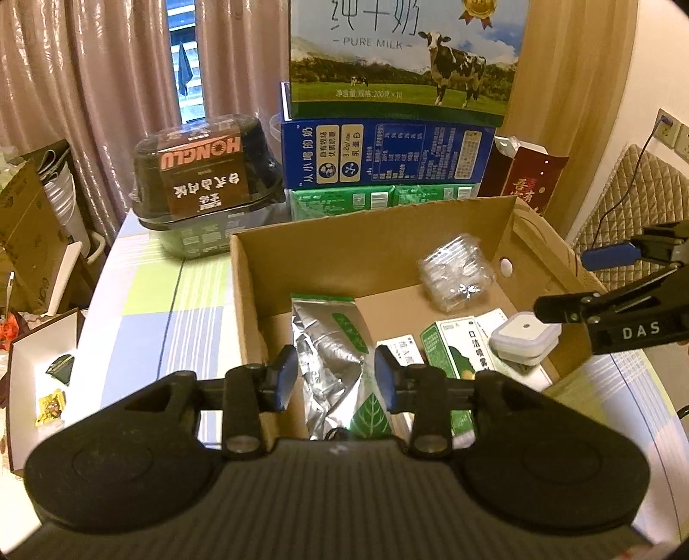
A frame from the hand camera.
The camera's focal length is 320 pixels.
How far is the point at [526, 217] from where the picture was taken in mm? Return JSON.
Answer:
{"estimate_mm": 337}
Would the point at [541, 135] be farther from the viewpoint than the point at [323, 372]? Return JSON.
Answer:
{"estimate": true}
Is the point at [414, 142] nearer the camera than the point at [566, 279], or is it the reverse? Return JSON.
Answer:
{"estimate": "point at [566, 279]"}
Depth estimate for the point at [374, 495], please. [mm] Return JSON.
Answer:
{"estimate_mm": 46}
